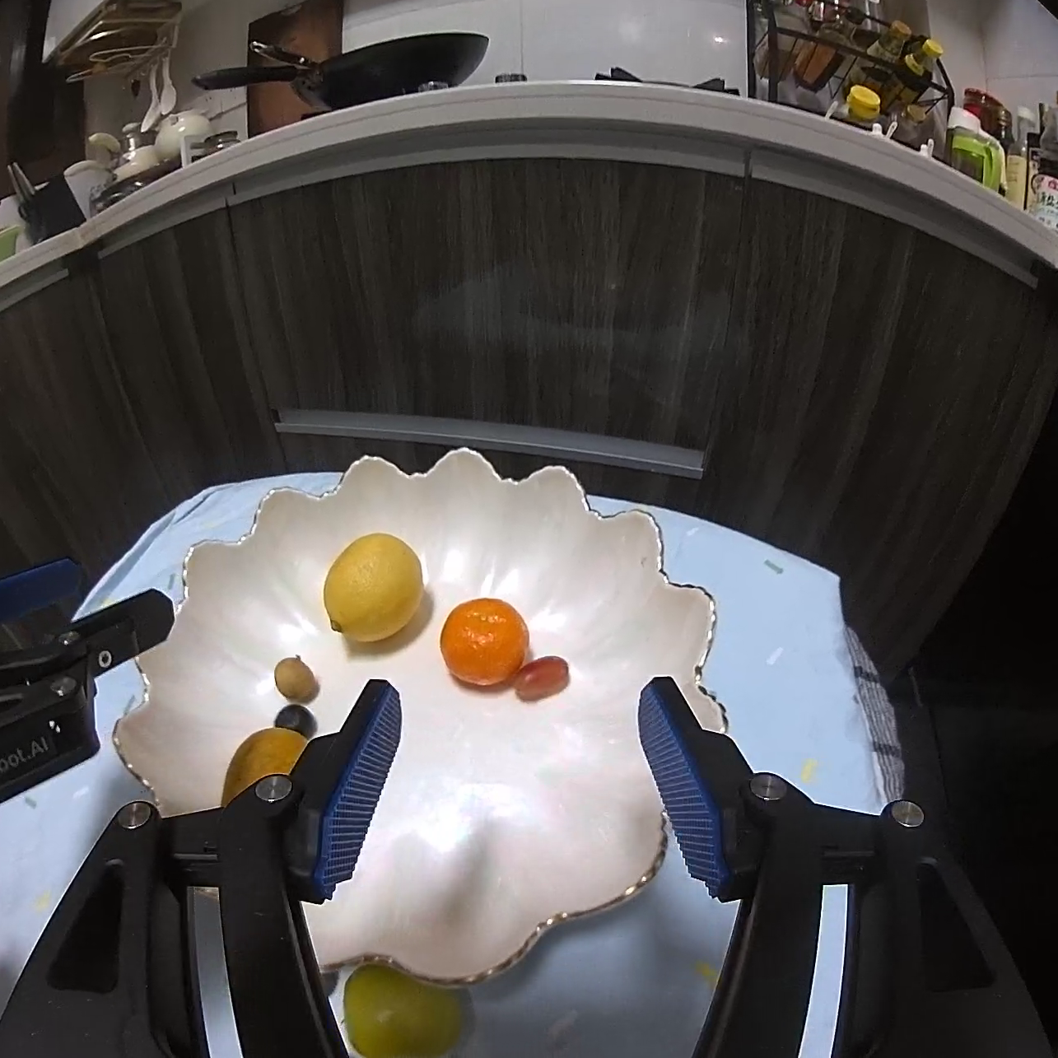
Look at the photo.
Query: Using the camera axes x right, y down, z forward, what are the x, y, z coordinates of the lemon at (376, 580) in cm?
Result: -7.3, 1.3, 25.5
